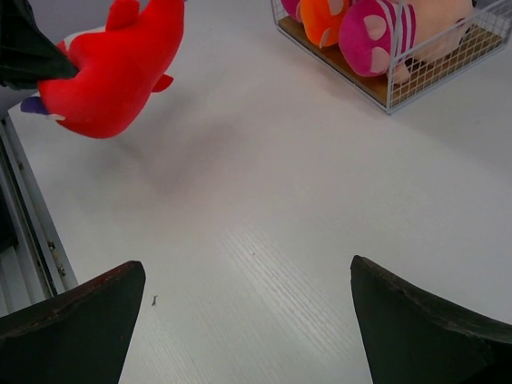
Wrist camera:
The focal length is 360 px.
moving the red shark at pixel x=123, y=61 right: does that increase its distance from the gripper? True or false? False
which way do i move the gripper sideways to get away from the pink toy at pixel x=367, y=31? left
